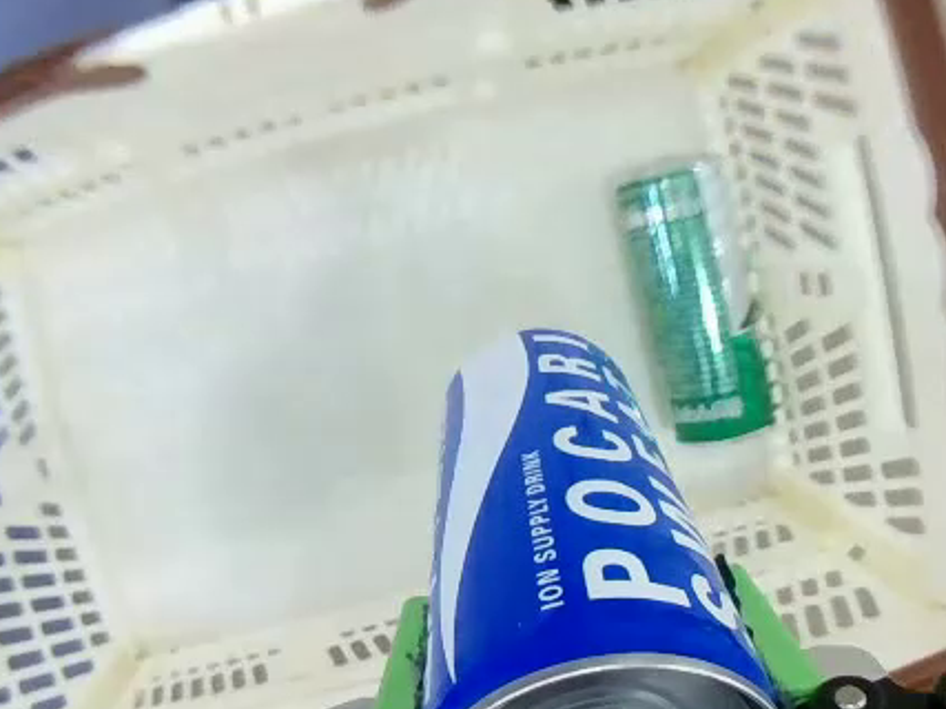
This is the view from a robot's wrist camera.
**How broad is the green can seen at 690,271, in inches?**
1.9 in

